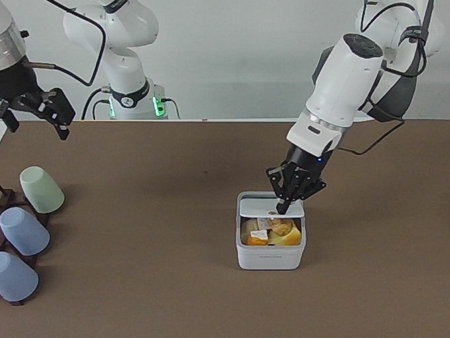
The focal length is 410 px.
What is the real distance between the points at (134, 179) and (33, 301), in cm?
38.3
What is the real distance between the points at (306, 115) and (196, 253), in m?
0.459
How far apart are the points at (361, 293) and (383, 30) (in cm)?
72.3
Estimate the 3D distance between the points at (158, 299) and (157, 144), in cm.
47.5
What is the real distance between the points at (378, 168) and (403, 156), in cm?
8.9
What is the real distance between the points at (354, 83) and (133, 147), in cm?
74.7
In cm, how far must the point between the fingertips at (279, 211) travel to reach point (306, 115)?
22.3
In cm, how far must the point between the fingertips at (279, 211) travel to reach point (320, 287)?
22.6
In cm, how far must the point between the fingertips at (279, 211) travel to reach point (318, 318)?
25.6
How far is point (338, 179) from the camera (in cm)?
112.7
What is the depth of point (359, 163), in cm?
116.4
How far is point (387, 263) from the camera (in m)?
0.975
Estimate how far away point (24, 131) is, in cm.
120.3
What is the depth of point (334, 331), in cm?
87.6
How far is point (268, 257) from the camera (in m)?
0.889
